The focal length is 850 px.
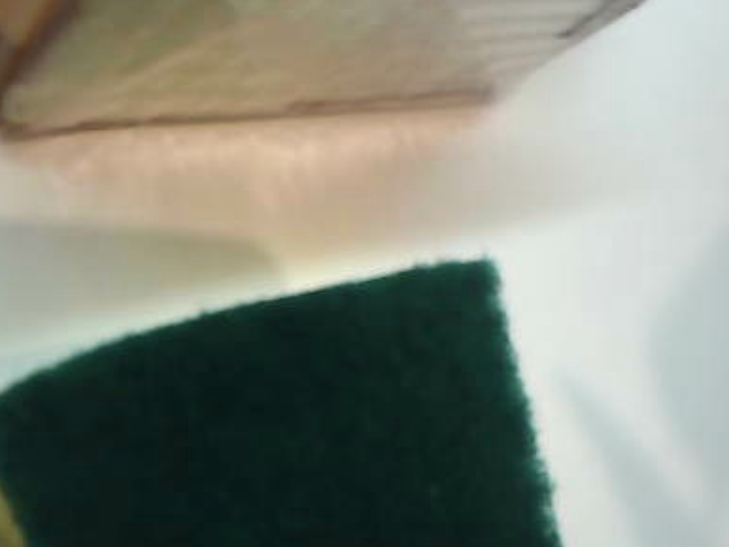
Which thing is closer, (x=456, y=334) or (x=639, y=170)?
(x=456, y=334)

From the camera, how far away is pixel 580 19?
0.148 meters

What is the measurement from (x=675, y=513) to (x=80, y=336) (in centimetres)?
12.1

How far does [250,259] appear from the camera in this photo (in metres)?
0.130

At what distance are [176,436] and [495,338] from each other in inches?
1.61

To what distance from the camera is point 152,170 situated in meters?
0.125

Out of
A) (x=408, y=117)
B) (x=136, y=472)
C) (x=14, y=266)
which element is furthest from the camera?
(x=408, y=117)

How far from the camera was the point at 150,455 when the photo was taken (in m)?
0.085

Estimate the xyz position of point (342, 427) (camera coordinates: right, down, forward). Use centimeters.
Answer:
(-0.2, 1.7, 9.3)

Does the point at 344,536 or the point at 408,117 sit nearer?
the point at 344,536

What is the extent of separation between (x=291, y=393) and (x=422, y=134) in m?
0.078

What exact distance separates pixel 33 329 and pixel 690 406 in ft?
0.439

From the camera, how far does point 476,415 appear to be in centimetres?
10.0

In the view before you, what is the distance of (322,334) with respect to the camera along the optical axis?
9.5cm

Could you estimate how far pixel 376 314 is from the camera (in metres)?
0.098

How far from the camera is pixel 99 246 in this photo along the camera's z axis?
0.384 ft

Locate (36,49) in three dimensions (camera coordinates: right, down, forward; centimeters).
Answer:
(-3.7, -2.5, 9.7)

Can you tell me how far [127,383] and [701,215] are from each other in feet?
0.507

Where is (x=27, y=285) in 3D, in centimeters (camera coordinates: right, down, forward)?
(-4.4, 0.2, 11.0)

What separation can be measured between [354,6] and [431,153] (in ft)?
0.161

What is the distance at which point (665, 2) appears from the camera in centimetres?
21.4

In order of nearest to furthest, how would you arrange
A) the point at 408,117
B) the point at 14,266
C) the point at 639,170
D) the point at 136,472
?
1. the point at 136,472
2. the point at 14,266
3. the point at 408,117
4. the point at 639,170
